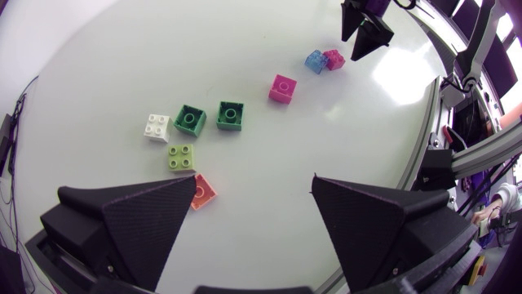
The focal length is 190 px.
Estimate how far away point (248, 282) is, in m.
0.174
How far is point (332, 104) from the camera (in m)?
0.269
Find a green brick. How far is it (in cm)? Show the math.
Location: (229, 122)
Edge pixels: (228, 129), (231, 102)
Apparent size = √((231 - 228)² + (129 - 102)²) = 27 px
Physical size ≈ 3.6 cm
Distance from the camera = focal length × physical size / apparent size = 190 × 3.6 / 27 = 25.3 cm
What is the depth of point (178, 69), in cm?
27.7
